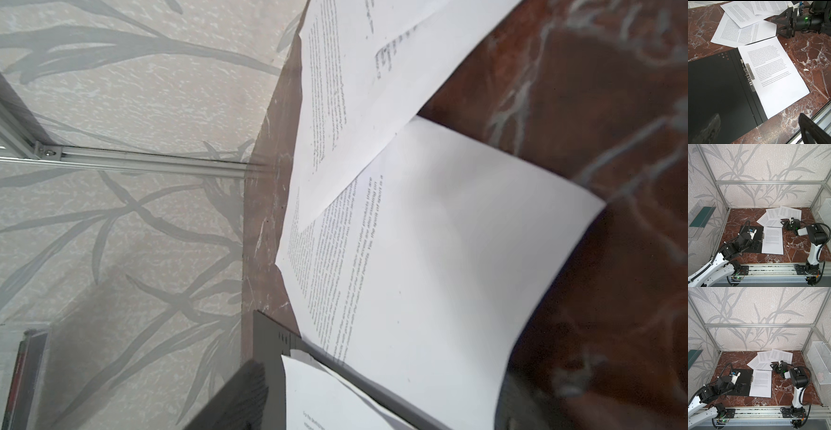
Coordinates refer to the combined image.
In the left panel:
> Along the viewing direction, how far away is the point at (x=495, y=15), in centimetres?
10.1 centimetres
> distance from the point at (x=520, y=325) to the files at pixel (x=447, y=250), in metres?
0.037 metres
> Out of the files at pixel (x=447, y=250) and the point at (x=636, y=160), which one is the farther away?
the files at pixel (x=447, y=250)
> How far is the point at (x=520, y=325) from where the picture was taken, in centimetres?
9.4 centimetres
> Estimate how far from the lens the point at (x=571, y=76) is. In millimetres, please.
79 millimetres
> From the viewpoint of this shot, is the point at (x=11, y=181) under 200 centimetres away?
yep
